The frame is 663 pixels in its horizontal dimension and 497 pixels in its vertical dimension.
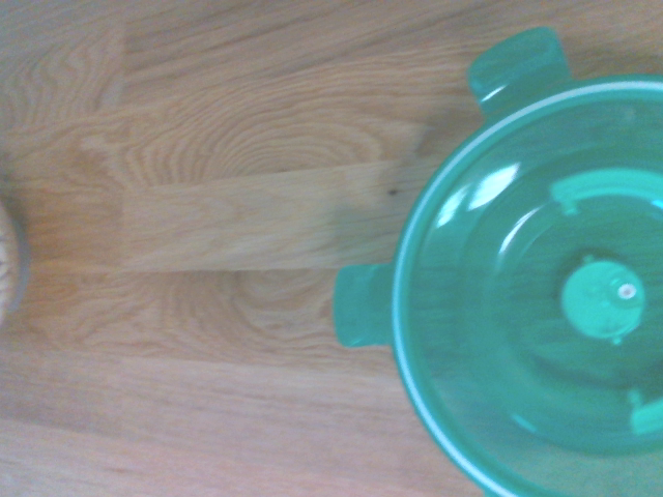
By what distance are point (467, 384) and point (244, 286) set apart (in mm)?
133

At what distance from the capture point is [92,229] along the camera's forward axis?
1.329 ft

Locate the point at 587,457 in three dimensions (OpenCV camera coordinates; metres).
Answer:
(0.103, 0.087, 0.256)

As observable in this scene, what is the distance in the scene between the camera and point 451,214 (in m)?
0.270

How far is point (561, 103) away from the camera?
23.5 cm

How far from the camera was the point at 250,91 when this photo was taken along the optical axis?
1.135 feet

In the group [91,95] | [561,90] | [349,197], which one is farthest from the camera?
[91,95]

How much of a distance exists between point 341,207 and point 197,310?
109 mm

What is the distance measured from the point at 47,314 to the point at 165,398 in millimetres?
116

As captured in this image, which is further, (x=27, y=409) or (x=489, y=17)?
(x=27, y=409)

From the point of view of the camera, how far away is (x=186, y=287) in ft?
1.198

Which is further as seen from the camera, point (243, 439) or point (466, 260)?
point (243, 439)

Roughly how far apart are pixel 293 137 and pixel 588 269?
6.29 inches

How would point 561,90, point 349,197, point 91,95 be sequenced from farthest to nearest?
point 91,95 > point 349,197 > point 561,90

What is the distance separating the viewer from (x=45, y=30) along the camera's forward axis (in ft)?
1.413

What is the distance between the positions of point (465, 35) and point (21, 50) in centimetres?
32.2

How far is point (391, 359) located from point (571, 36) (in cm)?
16.4

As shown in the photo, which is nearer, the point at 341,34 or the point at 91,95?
the point at 341,34

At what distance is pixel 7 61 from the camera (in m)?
0.451

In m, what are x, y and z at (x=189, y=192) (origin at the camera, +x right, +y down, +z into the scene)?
(-0.084, -0.029, 0.366)

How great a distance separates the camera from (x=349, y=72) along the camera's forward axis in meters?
0.316

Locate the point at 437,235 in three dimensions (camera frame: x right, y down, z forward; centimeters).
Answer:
(4.5, -0.3, 27.3)

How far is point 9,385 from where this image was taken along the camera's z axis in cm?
44.3
